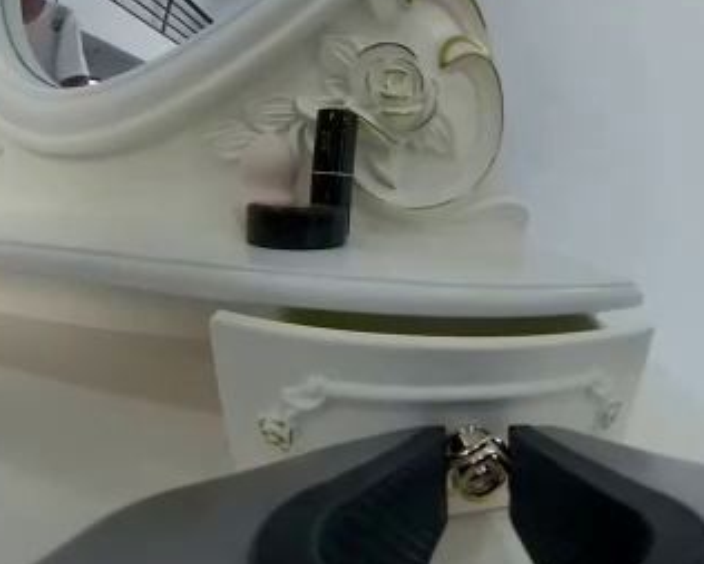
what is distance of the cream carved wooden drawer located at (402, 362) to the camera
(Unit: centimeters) Roughly 10.2cm from the viewpoint.
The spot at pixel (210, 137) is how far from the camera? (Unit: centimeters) Depth: 23.4cm.
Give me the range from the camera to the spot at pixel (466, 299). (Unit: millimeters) Somewhere near 111mm.
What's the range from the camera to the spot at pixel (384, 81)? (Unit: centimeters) Around 19.6cm.
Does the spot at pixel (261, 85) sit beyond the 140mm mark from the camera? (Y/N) Y
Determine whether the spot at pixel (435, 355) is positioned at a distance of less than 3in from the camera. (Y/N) N
